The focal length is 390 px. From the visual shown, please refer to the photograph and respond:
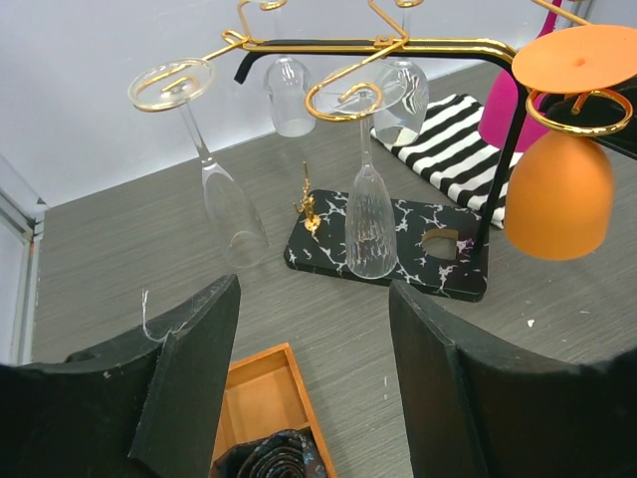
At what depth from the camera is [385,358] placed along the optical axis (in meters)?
0.446

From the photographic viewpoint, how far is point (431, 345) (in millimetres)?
94

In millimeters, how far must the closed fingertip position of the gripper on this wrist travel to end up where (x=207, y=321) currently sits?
51

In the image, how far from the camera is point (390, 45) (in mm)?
321

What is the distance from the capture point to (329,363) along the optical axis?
1.475ft

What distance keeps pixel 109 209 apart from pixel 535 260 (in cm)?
66.1

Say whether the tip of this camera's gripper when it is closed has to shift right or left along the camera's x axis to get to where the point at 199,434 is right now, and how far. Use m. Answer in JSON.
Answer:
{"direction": "left", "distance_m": 0.029}

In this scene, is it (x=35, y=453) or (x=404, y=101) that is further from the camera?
(x=404, y=101)

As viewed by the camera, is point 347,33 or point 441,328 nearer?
point 441,328

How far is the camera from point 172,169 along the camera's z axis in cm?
70.6

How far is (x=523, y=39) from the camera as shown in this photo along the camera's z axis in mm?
843

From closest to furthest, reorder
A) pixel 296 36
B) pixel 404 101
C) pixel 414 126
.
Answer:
1. pixel 404 101
2. pixel 414 126
3. pixel 296 36

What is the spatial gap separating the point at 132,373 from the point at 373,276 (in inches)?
14.32

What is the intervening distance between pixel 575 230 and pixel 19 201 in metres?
0.806

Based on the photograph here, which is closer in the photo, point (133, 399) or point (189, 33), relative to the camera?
point (133, 399)

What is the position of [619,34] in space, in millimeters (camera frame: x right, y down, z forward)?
(190, -131, 244)

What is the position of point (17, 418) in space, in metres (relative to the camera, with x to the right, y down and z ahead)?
(-0.035, 0.020, 0.044)

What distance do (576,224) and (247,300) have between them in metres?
0.376

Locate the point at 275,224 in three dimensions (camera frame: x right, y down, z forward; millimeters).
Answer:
(-66, -25, 593)

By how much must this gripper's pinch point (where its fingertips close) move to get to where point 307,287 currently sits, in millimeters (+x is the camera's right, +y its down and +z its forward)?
(-13, 44, 367)

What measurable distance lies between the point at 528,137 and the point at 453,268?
172 mm

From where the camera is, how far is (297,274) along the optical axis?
53.2 cm

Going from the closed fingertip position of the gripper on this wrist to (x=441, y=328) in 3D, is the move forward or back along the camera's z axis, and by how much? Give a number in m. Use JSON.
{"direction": "back", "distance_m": 0.055}

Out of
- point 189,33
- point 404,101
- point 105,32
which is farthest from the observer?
point 189,33

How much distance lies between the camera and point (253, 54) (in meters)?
0.366

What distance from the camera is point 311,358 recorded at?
0.455 metres

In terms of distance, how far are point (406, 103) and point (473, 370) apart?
44.8 cm
